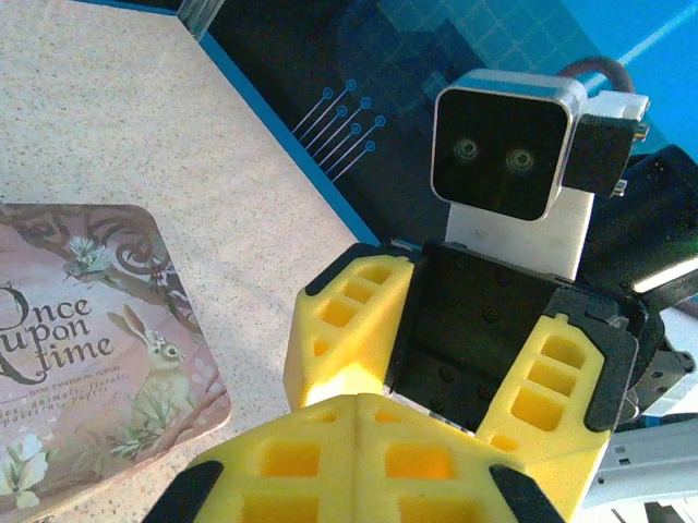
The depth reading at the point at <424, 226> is 0.72 metres.
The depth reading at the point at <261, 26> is 0.70 metres.
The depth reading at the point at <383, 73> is 0.65 metres.
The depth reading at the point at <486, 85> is 0.13 metres.
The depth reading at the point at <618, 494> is 0.36 metres.
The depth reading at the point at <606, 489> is 0.36 metres.
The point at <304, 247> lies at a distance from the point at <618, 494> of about 0.43 metres.
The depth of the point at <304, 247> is 0.59 metres.
